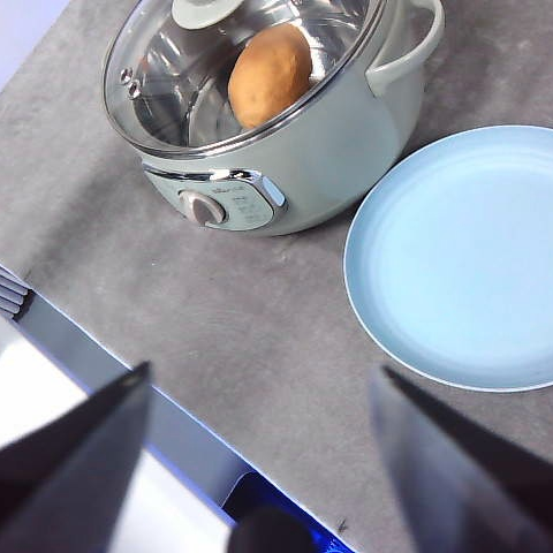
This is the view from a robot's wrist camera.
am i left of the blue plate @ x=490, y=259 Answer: yes
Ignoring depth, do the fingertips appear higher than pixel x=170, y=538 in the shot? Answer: yes
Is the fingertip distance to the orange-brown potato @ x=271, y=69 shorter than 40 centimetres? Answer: yes
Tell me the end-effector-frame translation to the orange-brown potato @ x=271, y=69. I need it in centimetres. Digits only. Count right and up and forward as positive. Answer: [0.8, 7.5, 32.9]
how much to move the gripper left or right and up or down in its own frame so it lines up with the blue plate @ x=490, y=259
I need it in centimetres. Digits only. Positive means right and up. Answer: [16.4, -5.3]
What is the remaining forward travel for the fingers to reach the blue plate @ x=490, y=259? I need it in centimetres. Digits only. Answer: 23.7
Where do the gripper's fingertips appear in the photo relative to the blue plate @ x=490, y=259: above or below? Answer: below
